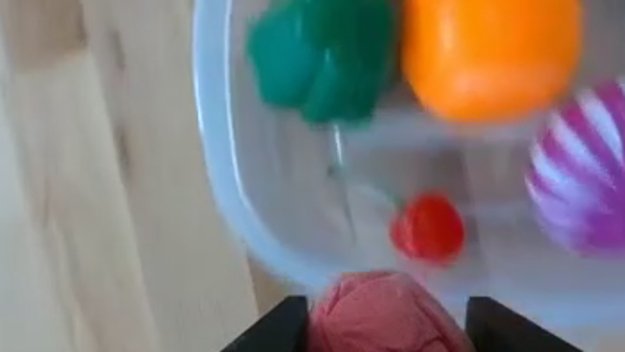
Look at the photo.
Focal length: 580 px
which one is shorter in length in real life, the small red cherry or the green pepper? the small red cherry
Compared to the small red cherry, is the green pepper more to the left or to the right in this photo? left
